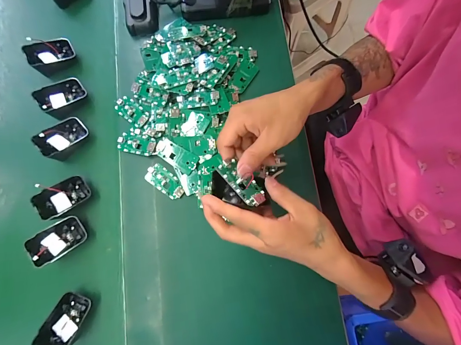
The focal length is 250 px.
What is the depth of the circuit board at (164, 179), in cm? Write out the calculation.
Edge pixels: (147, 168), (183, 194)
Real size ≈ 6.7 cm
Size in pixels = √((183 - 147)² + (194 - 168)²) = 44 px
Distance = focal length × real size / size in pixels = 250 × 6.7 / 44 = 38.1 cm
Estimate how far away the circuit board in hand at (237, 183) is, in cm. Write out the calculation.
Edge pixels: (222, 161), (261, 204)
Real size ≈ 6.5 cm
Size in pixels = √((261 - 222)² + (204 - 161)²) = 58 px
Distance = focal length × real size / size in pixels = 250 × 6.5 / 58 = 28.0 cm
